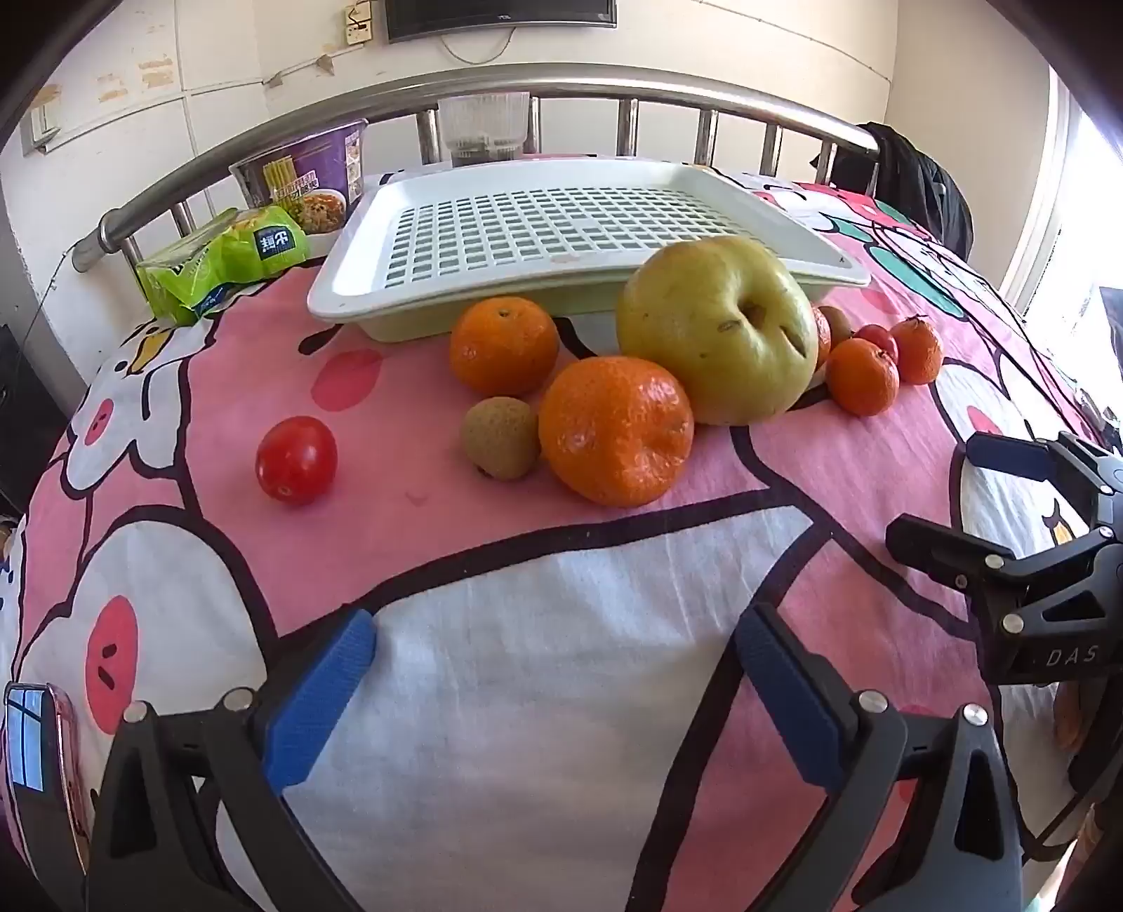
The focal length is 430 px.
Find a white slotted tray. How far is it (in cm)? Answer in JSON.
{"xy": [393, 203], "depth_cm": 29.2}
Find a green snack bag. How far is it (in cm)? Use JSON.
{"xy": [217, 260], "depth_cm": 20.8}
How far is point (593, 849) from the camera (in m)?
0.075
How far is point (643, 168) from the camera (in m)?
0.320
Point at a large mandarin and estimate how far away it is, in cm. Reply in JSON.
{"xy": [616, 431], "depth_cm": 10.7}
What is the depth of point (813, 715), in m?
0.064
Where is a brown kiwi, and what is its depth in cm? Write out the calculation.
Pixel: (499, 438)
Edges: (496, 397), (503, 481)
Span in pixels = sqrt((503 - 496)^2 + (481 - 397)^2) = 84 px
True span: about 2.7 cm
Depth = focal length * true span / span in pixels = 430 * 2.7 / 84 = 13.8 cm
